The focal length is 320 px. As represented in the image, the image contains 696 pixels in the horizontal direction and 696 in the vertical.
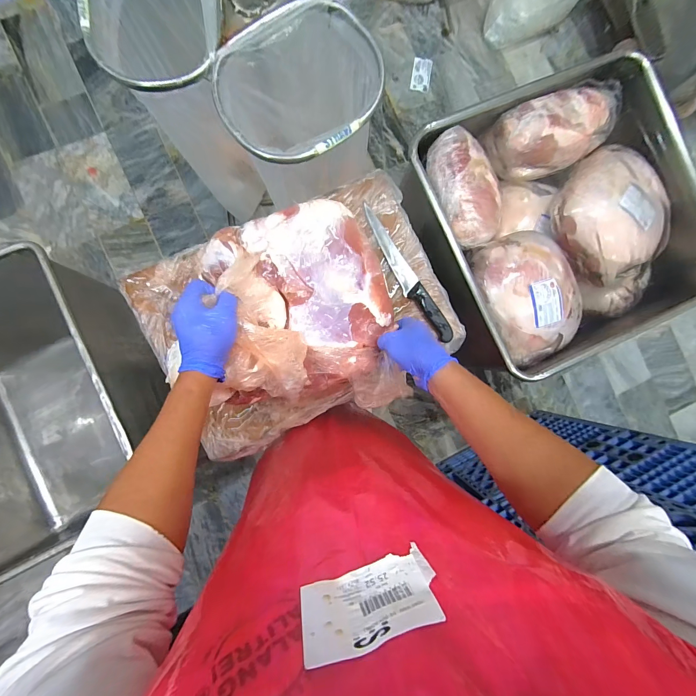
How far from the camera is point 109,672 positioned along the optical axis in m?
0.21

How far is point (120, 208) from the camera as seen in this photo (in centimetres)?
130.1

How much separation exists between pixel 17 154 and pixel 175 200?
0.57 m

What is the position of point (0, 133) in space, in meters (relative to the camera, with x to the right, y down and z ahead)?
(-1.294, -0.798, 1.206)

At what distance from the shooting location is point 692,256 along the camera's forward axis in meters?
0.82

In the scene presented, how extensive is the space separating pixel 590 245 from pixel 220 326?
0.88 meters

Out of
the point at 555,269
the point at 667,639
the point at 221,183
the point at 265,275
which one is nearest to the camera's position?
the point at 667,639

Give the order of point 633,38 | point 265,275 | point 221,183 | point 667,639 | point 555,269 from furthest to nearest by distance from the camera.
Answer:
point 633,38 > point 221,183 > point 555,269 > point 265,275 > point 667,639

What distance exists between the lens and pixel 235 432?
2.086 ft

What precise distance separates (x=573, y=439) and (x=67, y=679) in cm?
135.8

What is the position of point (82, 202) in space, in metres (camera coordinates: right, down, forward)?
(-1.036, -0.569, 1.264)

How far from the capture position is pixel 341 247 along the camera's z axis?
1.634ft

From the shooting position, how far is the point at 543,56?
1.45m

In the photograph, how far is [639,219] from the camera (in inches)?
30.33

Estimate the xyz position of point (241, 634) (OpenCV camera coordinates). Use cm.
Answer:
(-6.4, 17.3, 19.6)

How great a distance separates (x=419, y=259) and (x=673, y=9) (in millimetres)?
1502

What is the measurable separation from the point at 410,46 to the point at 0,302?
189.8 cm

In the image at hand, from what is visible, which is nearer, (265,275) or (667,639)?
(667,639)

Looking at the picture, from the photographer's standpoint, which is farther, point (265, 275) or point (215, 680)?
point (265, 275)

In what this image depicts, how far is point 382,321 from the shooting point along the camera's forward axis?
50.6 cm

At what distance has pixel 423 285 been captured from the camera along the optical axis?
67.9 cm

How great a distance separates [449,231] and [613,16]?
1631mm

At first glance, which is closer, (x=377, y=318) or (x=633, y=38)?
(x=377, y=318)
